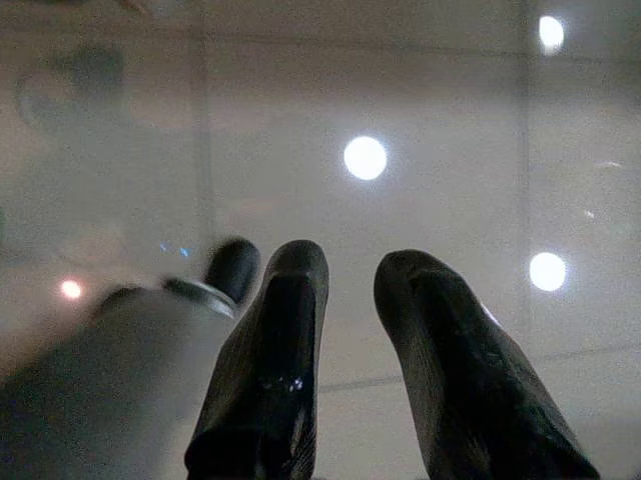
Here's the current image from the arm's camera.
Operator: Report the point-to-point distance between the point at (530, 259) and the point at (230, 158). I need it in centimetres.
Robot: 56.9 cm
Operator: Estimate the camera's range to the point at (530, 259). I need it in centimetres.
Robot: 75.5 cm
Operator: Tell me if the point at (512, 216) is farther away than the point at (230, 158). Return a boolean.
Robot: true
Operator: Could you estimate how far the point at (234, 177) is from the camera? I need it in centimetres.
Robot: 61.7 cm
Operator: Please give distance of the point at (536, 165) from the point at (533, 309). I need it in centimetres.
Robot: 27.2 cm
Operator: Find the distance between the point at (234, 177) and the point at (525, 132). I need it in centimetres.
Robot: 55.2 cm
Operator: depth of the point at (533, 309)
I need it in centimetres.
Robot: 75.7 cm
